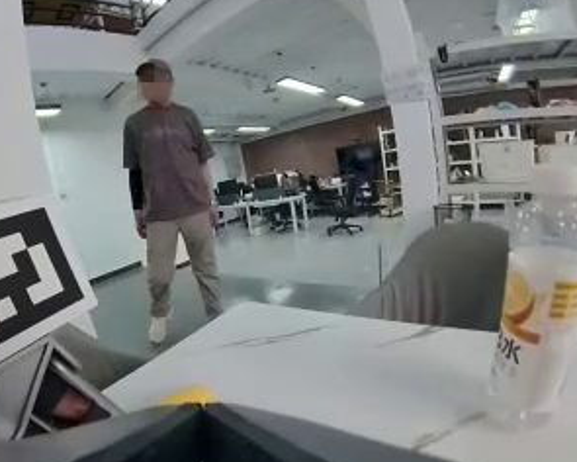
I'd like the distance from the camera to point <63, 147>. [m] Format: JSON

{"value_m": 3.0}

I'd like the distance from the camera to point <319, 333>. [m] Format: JSON

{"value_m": 0.4}

I'd like the distance from the camera to point <274, 369>. [m] Format: JSON

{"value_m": 0.3}

